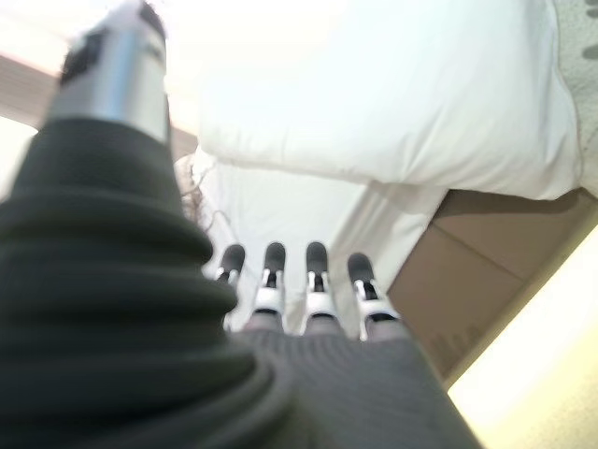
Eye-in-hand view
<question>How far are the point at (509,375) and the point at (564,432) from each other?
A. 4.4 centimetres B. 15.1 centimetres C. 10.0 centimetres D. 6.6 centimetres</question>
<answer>C</answer>
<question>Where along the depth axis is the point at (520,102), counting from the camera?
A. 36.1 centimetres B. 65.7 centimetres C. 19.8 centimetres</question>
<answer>A</answer>
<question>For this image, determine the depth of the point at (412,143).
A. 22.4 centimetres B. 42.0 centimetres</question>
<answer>B</answer>
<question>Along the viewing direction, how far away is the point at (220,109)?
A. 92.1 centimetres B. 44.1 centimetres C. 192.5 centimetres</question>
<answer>A</answer>
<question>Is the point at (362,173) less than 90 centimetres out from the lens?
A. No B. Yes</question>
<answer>B</answer>
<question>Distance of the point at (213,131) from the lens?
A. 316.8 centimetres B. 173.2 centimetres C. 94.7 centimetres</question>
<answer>C</answer>
